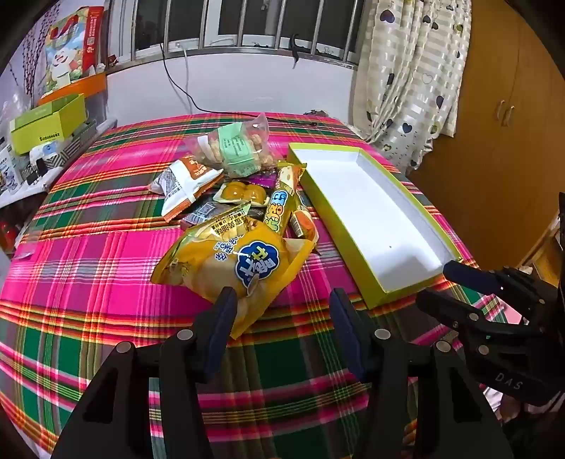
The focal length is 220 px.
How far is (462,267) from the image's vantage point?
13.8 cm

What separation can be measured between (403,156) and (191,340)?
3.585ft

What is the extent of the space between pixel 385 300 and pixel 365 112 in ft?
2.636

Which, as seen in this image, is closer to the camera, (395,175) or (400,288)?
(400,288)

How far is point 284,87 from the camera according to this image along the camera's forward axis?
27.20 inches

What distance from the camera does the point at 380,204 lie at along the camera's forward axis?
0.303 m

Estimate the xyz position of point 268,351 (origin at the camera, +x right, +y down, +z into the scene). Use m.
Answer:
(-0.009, 0.089, 0.153)

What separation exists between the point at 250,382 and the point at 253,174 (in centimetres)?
22.4

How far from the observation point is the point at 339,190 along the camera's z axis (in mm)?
311

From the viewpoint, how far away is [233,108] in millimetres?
718

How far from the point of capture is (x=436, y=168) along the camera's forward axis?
0.827m

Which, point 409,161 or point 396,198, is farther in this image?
point 409,161

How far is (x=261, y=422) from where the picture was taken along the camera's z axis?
0.112 meters

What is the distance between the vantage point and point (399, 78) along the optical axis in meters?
0.585

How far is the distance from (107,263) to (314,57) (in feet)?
2.950

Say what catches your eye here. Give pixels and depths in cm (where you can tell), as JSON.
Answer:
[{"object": "heart-print curtain", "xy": [405, 88], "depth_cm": 60.6}, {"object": "white-and-orange packet", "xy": [184, 184], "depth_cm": 21.1}, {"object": "plaid tablecloth", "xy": [88, 268]}, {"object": "black cable", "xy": [184, 91]}, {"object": "cartoon gift bag", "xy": [71, 46]}, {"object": "empty lime-green box", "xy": [374, 211], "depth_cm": 28.6}]

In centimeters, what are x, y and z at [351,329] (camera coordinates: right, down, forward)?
(2.8, 3.7, 7.9)

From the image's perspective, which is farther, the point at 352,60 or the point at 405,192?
the point at 352,60
